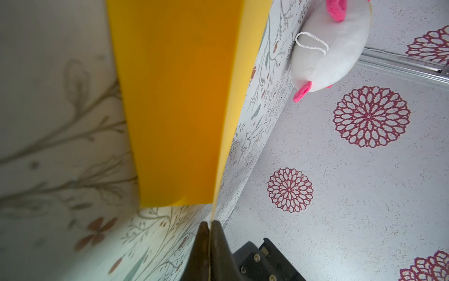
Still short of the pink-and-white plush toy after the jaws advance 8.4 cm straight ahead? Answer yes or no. yes
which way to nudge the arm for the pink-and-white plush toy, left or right right
